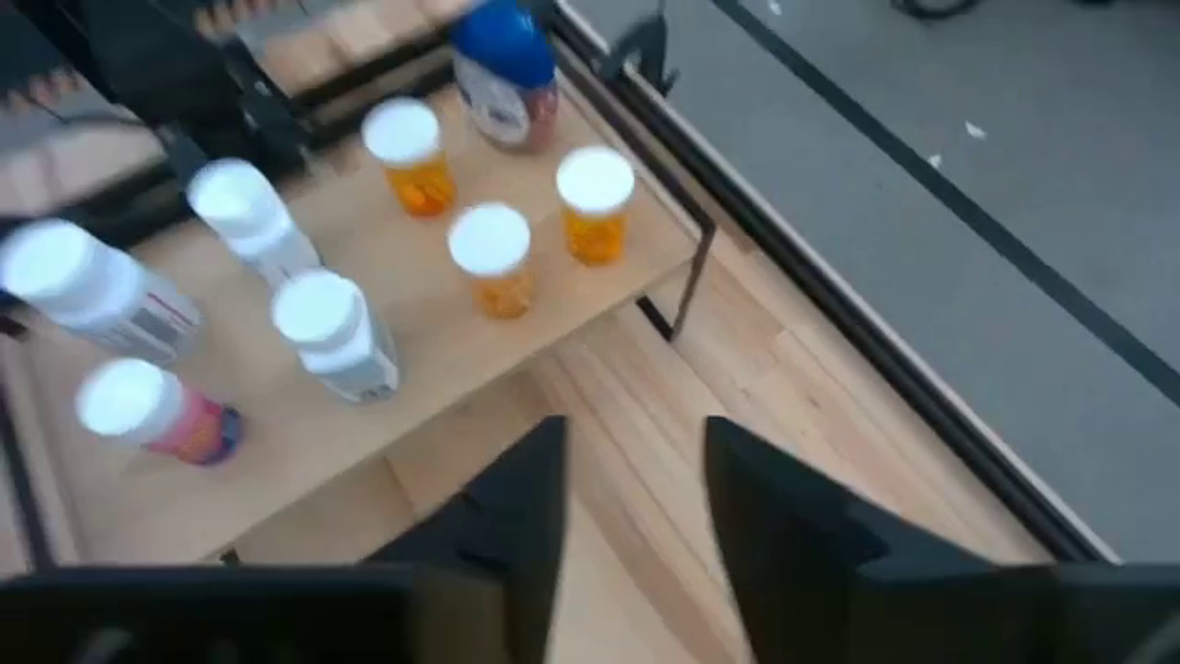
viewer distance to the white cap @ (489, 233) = 0.335 meters.
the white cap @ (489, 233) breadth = 0.045 meters.
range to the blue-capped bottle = 0.368 meters.
